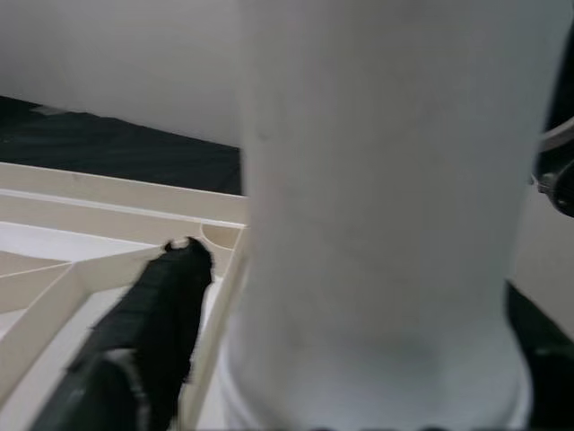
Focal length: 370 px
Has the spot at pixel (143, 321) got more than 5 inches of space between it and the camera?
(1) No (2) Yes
(1)
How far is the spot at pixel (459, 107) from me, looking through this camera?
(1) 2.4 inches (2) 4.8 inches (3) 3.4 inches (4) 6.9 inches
(1)
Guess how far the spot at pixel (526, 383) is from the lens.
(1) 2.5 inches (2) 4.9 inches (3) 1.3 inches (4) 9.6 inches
(1)
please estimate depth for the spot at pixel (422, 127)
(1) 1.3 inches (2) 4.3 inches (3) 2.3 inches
(3)
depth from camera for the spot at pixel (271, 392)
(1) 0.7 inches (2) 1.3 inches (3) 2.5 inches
(3)
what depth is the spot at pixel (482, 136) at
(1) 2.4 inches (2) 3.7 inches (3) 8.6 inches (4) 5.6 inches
(1)
